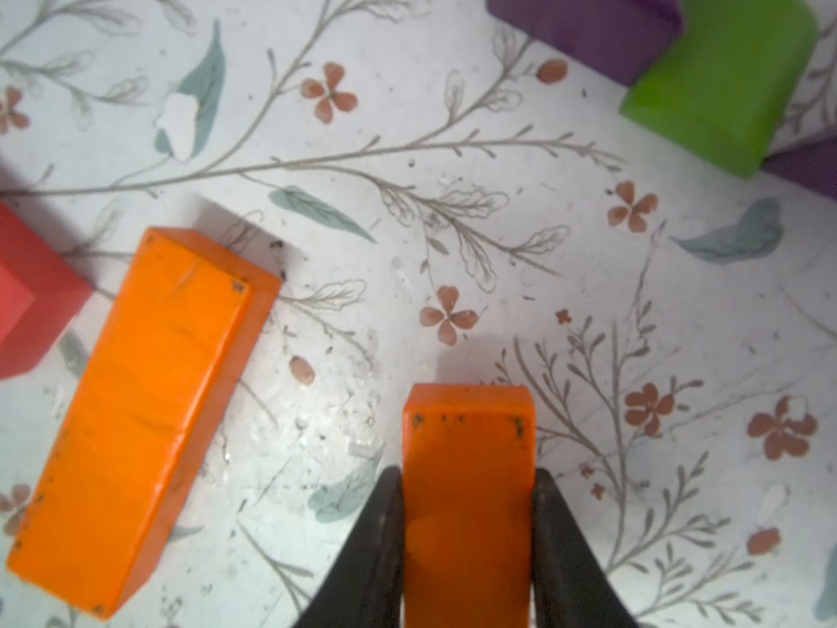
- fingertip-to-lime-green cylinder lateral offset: 52mm to the right
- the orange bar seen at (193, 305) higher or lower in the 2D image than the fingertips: higher
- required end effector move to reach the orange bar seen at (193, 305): 66mm to the left, 39mm up and 17mm forward
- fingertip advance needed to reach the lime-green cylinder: 29mm
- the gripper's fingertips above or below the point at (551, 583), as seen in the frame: above
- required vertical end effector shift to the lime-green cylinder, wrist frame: 82mm up
